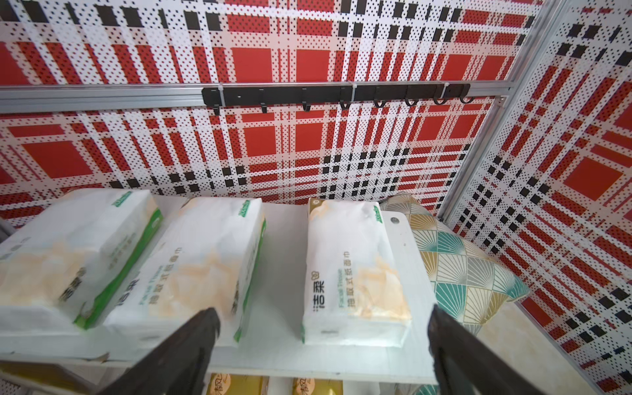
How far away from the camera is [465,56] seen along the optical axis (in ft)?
1.724

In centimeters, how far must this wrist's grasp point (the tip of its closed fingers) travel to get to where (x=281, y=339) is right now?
13.7

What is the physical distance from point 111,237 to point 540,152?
2.875 feet

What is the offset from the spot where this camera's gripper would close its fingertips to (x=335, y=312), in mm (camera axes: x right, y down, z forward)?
(13, 36, 79)

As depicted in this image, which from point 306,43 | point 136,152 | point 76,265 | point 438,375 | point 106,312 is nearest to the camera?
point 438,375

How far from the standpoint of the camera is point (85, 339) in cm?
19.3

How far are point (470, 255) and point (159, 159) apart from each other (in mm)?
727

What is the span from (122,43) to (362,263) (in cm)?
45.6

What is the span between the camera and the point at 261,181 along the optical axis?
1.912ft

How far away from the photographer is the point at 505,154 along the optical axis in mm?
660

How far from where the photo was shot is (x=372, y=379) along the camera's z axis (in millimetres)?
196

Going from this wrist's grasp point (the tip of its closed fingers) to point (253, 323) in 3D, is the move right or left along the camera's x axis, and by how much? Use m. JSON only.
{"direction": "left", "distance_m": 0.062}

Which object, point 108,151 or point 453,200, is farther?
point 453,200

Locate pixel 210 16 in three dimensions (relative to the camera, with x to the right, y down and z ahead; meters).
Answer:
(-0.171, -0.264, 0.349)

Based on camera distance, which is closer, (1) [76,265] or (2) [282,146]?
(1) [76,265]

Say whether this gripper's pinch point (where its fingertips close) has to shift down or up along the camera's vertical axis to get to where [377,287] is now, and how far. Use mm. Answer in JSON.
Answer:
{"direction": "down", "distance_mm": 23}

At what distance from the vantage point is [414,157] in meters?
0.698

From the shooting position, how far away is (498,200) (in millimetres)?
694

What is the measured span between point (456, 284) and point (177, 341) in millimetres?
539

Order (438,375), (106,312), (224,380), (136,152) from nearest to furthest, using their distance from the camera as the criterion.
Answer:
(438,375)
(106,312)
(224,380)
(136,152)

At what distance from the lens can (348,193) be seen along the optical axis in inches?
28.17

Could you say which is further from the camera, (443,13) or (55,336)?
(443,13)

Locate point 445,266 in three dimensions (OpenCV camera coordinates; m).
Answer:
(0.281, 0.149, 0.491)

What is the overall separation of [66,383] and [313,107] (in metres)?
0.583

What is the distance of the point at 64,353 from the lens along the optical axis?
185 mm

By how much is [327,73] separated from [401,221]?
0.319 m

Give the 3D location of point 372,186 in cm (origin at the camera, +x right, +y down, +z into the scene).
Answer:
(17.5, -2.6, 72.6)
